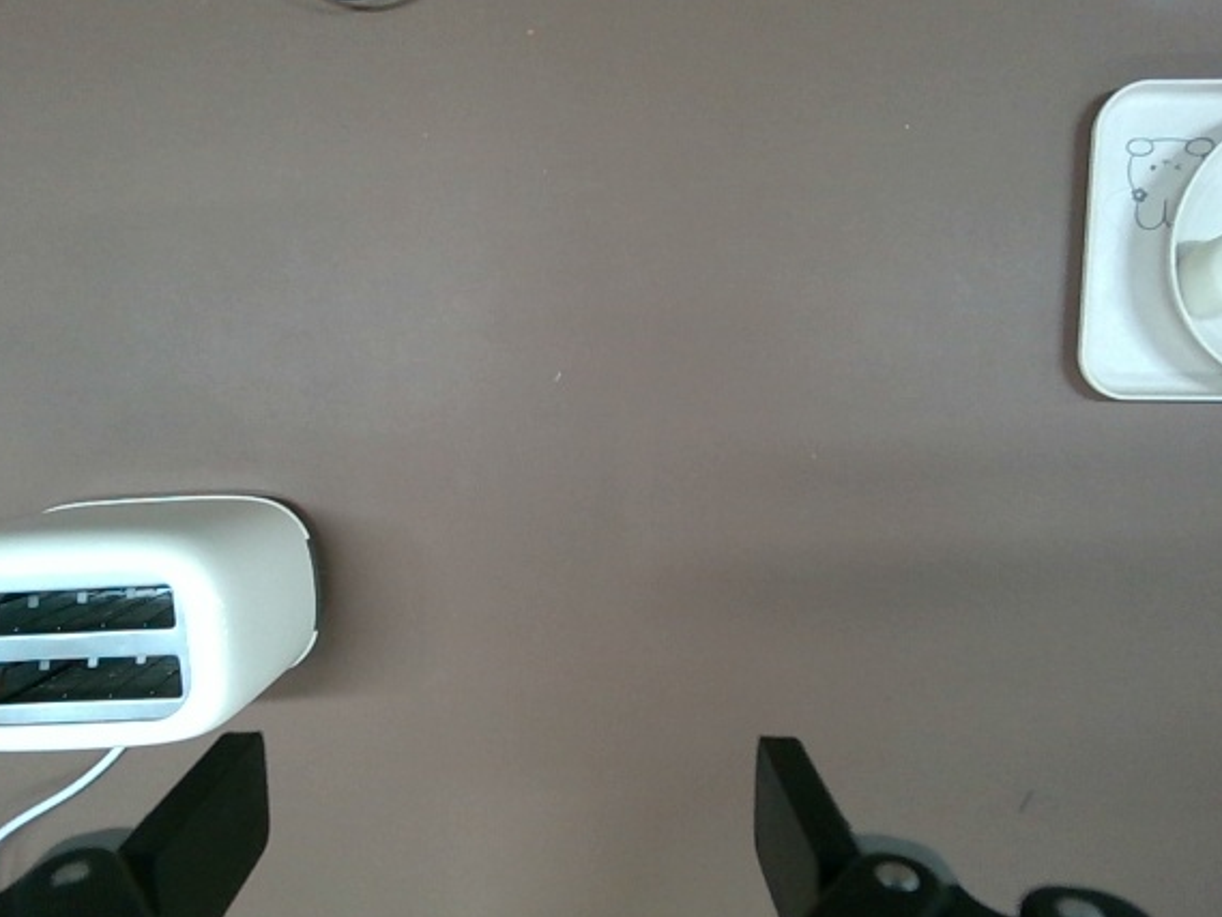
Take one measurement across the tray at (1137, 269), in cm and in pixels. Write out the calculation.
Real size ≈ 22.2 cm
Opposite edges: (1160, 80), (1160, 398)
Size in the image = 398 − 80 = 318 px
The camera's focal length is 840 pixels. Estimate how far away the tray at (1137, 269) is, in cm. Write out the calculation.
Depth = focal length × real size ÷ size in the image = 840 × 22.2 ÷ 318 = 58.6 cm
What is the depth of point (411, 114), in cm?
59.7
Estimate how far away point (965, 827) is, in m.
0.637
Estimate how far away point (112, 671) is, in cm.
52.5
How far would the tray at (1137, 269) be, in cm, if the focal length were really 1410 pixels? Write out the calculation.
Depth = focal length × real size ÷ size in the image = 1410 × 22.2 ÷ 318 = 98.4 cm
